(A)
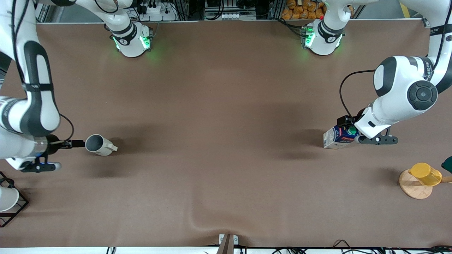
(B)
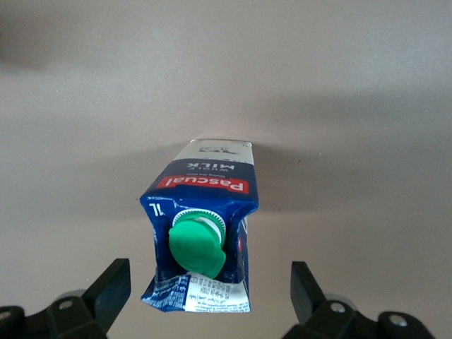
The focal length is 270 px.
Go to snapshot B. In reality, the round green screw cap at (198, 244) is 3.0 cm wide.
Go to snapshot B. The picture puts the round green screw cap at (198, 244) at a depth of 14.6 cm.
